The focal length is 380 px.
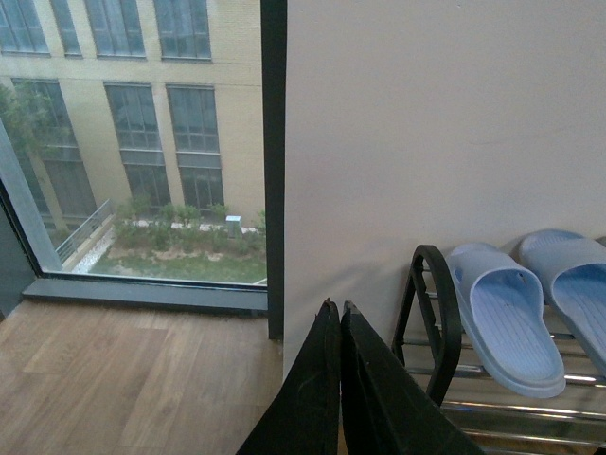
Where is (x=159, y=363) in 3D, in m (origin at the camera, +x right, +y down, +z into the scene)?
(-0.404, 0.367, 1.060)

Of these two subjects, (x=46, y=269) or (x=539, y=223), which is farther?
(x=46, y=269)

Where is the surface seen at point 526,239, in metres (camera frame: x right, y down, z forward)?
(0.322, 0.009, 0.540)

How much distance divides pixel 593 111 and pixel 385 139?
252mm

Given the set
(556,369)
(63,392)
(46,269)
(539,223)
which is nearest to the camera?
(556,369)

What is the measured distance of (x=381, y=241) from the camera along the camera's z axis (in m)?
0.560

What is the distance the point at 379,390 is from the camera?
0.219 feet

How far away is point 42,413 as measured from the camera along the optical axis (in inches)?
35.99

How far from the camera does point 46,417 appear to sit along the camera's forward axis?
904 mm

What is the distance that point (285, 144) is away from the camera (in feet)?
1.648

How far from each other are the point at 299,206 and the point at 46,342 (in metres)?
1.024

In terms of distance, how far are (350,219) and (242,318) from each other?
0.783 metres

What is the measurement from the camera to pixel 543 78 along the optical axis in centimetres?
44.7

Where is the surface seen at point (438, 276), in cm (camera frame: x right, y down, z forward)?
(16.3, 5.2, 45.1)

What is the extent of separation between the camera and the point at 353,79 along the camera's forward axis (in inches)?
18.01

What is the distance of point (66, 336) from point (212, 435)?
0.602 metres

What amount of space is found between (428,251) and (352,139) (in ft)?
0.576

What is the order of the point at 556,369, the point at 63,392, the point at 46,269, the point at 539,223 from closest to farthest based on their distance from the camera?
1. the point at 556,369
2. the point at 539,223
3. the point at 63,392
4. the point at 46,269

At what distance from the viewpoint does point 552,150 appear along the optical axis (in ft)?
1.600

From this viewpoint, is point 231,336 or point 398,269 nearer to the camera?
point 398,269

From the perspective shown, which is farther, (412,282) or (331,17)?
(412,282)

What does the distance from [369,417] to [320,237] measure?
1.629ft

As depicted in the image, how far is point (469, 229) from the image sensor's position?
54.6 cm
